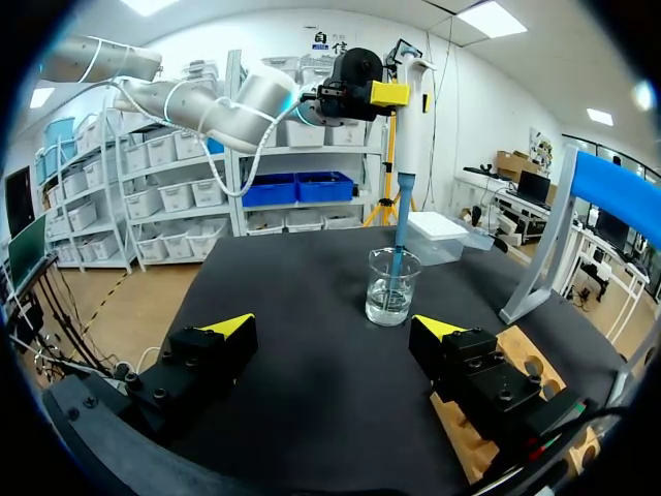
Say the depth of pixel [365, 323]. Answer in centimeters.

26.4

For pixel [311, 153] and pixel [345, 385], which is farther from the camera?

pixel [311, 153]

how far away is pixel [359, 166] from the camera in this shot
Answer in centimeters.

213.8

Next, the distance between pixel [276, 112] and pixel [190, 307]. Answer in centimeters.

36.3

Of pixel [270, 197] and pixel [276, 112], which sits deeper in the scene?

pixel [270, 197]

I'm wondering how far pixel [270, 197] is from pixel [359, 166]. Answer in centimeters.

104.8

